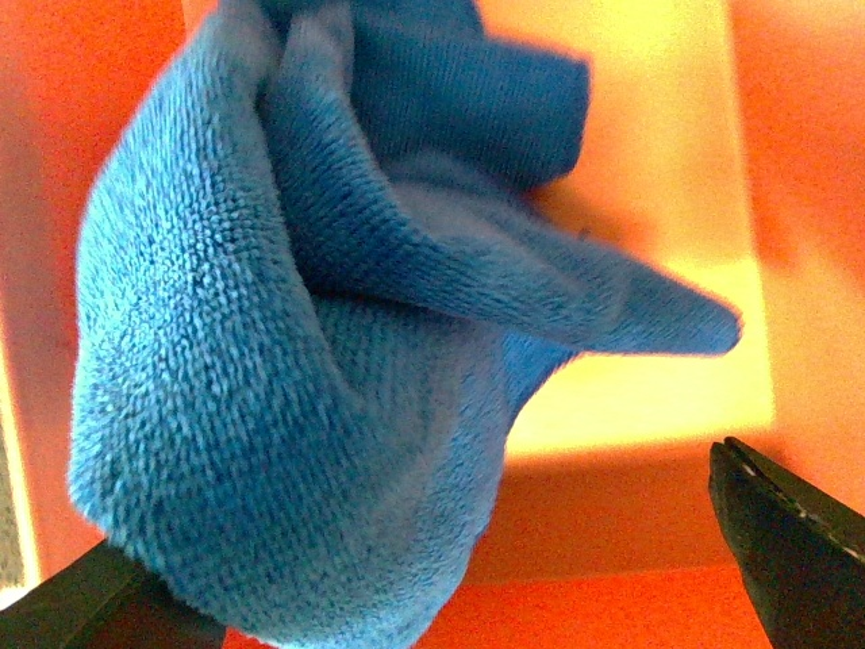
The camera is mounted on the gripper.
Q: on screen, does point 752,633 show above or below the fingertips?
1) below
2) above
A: 1)
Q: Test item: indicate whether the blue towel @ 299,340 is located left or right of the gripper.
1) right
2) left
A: 2)
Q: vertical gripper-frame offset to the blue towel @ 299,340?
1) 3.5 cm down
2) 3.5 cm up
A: 2)
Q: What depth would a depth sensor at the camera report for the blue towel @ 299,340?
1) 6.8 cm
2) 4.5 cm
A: 1)
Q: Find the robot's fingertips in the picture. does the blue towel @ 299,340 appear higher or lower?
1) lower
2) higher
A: 2)
